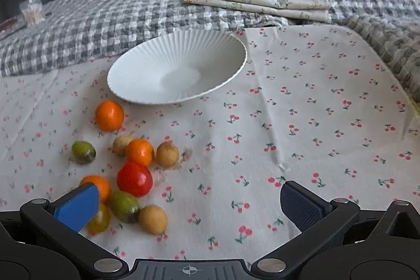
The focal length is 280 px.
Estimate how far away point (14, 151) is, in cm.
38.2
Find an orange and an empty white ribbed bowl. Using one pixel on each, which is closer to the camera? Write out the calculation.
Orange: pixel (109, 116), depth ≈ 35.9 cm
Empty white ribbed bowl: pixel (177, 69), depth ≈ 46.5 cm
Comparison: 35.9 < 46.5
Closer to the camera: orange
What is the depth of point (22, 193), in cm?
31.2
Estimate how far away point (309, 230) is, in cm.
6.9
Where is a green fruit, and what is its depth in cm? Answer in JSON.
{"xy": [84, 152], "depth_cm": 32.6}
